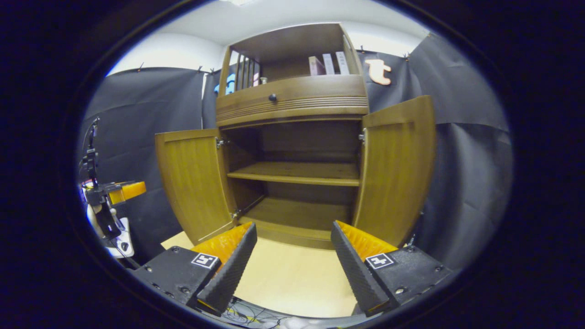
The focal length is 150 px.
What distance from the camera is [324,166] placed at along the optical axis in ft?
2.112

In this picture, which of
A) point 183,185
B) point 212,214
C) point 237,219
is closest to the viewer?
point 183,185

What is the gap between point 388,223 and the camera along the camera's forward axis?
199mm

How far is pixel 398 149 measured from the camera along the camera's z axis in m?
0.179

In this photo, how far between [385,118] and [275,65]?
0.916 metres

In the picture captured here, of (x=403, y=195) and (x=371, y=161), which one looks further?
(x=371, y=161)

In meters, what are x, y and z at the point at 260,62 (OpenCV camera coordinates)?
(-0.225, -0.824, 0.725)

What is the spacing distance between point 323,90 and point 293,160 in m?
0.500

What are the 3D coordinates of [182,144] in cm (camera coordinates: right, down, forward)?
(-39.4, -9.5, 39.8)

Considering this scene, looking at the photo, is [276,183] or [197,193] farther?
[276,183]

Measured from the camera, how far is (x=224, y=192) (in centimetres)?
58.5

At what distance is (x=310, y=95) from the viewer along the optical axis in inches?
15.10

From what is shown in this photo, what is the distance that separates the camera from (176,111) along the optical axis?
887 mm

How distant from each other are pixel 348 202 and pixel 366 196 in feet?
1.569

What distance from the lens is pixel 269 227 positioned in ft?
1.981

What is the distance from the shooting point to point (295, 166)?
0.669 m

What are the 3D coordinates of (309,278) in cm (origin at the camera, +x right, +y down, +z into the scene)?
(5.6, 44.3, 37.5)

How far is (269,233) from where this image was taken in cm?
59.3

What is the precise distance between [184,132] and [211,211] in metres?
0.379

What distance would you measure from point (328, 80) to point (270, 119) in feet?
0.775

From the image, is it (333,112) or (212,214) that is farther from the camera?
(212,214)

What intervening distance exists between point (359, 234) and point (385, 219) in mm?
162

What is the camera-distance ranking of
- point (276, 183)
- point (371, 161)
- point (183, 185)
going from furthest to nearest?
1. point (276, 183)
2. point (183, 185)
3. point (371, 161)
